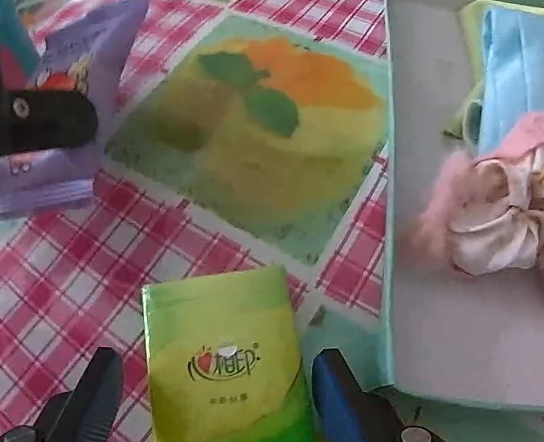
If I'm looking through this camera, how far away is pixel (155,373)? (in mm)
112 mm.
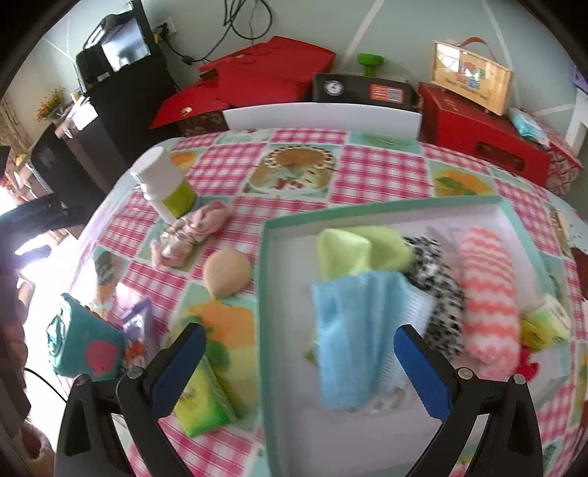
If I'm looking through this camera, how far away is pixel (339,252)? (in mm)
192 mm.
